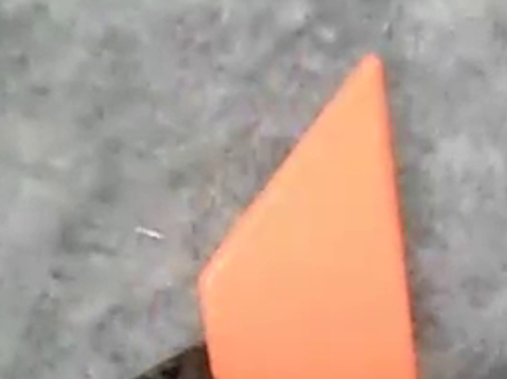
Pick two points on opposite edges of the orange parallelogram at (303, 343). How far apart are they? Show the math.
Physical size ≈ 2.7 cm
Edges: (208, 355), (413, 331)
Apparent size = √((413 - 208)² + (355 - 331)²) = 206 px
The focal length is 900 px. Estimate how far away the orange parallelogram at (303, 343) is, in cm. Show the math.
Distance = focal length × physical size / apparent size = 900 × 2.7 / 206 = 11.8 cm
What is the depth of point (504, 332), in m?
0.13
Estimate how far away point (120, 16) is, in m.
0.12
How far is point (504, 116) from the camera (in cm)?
12.5
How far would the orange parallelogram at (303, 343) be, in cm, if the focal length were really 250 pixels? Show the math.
Distance = focal length × physical size / apparent size = 250 × 2.7 / 206 = 3.3 cm
